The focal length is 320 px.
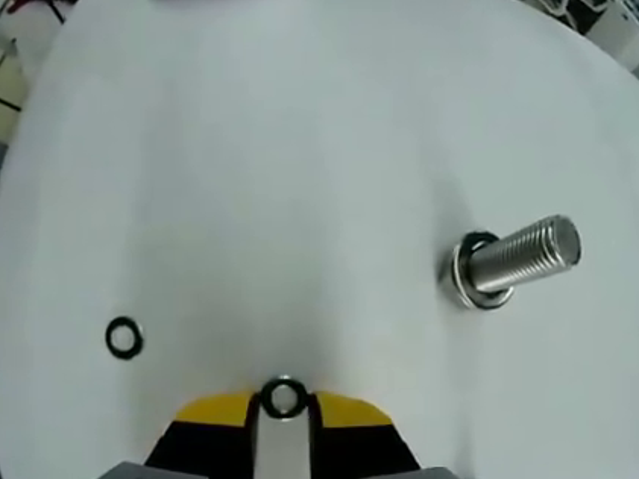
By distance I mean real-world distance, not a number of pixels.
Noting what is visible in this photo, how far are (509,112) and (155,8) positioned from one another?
0.273 metres

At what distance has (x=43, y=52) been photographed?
15.7cm

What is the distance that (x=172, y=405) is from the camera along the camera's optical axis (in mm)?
111

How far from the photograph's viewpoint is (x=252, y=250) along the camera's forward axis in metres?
0.135

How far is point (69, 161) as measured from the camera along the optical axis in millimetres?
135

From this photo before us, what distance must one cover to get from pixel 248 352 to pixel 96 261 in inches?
3.27

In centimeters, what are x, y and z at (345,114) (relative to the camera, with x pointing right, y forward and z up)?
(1.5, 16.3, 6.7)

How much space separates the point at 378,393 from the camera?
0.413 feet

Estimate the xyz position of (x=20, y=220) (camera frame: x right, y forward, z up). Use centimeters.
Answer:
(-16.4, 12.1, 1.4)

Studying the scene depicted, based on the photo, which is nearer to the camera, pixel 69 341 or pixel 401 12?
pixel 69 341

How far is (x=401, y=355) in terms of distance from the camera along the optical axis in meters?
0.132

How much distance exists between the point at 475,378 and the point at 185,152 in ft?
0.591

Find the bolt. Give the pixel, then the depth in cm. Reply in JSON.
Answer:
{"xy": [516, 262], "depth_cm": 9.8}

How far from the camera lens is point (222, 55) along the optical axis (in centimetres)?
16.7

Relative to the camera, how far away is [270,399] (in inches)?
4.65

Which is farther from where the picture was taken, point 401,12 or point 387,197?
point 401,12

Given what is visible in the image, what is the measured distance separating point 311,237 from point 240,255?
32mm

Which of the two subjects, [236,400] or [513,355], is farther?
[513,355]
